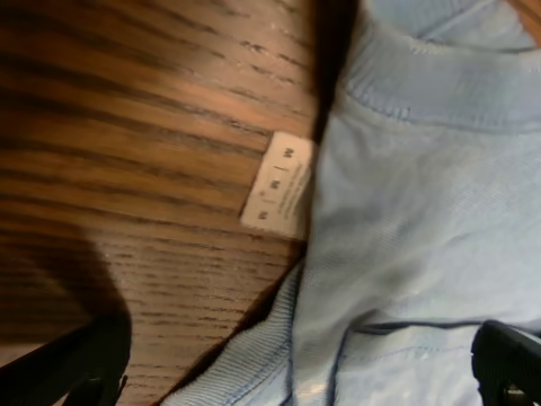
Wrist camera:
Of point 413,347 and point 117,298, the more distant from the viewpoint is point 413,347.
The z-distance from the camera to point 49,277 is 8.9 cm.
Along the camera's viewing axis, point 418,352 is 12.5 cm out.
Point 253,60 sits 8.1 cm from the camera.
